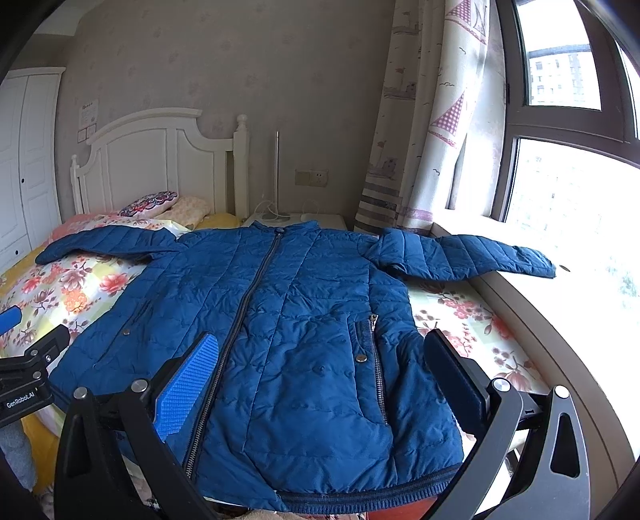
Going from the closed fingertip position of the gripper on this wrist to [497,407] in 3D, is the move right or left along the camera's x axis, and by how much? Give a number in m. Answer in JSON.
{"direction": "right", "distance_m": 0.054}

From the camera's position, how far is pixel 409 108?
863 mm

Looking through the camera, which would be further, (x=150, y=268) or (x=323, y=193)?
(x=323, y=193)

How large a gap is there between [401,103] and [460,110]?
0.476m

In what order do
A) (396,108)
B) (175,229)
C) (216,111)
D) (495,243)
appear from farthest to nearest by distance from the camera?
(216,111) → (396,108) → (175,229) → (495,243)

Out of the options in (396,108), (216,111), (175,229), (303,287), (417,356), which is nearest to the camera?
(417,356)

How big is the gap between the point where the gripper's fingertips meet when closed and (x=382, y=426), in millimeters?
168

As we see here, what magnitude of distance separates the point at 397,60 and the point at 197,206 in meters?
1.277

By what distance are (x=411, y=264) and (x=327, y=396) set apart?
34.6 centimetres

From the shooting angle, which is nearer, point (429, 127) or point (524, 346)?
point (524, 346)

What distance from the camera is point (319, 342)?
320mm

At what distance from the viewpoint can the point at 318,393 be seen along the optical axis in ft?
0.786

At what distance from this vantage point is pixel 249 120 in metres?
1.155

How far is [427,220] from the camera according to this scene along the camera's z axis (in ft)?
2.265

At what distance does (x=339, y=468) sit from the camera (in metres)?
0.165

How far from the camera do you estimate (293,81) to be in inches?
41.93

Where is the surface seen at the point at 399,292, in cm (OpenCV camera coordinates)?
(14.1, 4.9, 43.7)

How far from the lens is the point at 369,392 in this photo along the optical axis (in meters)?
0.254

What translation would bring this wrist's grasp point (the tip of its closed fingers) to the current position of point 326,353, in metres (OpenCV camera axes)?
(0.004, 0.072, 0.168)

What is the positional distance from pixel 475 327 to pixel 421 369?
18.4 centimetres

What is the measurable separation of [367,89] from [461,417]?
4.768 ft

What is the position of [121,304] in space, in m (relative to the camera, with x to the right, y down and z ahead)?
(-0.367, 0.070, 0.339)

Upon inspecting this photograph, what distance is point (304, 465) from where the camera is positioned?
0.165 meters

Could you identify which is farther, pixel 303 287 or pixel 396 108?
pixel 396 108

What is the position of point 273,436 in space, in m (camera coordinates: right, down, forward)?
(-0.046, 0.159, 0.189)

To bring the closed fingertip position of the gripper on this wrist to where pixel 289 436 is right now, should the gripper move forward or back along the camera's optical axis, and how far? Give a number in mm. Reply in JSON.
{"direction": "forward", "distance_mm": 60}

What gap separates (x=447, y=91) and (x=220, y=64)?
4.090 ft
